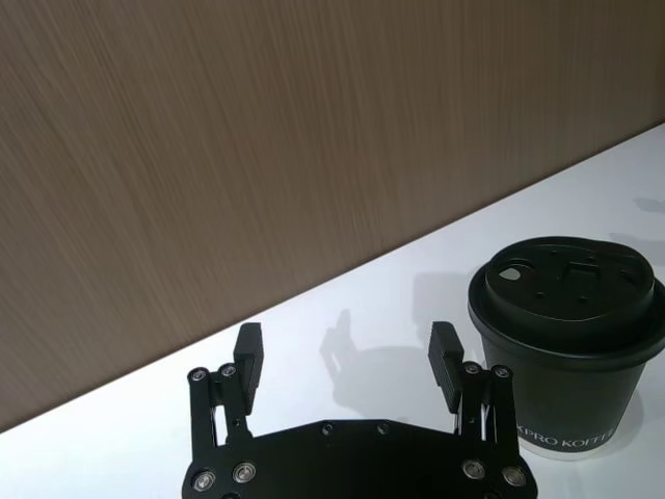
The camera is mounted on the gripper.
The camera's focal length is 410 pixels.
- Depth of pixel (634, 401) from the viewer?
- About 0.253 m.
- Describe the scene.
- A black two-fingered gripper is open above a white surface, with a dark lidded coffee cup to its right. A brown wood-grain panel fills the upper part of the view. Soft shadows fall across the white surface.
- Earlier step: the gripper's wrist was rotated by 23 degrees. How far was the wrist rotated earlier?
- 23 degrees
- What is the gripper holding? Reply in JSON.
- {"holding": null}
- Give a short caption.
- An open black gripper reaches over a white surface beside a dark lidded coffee cup.
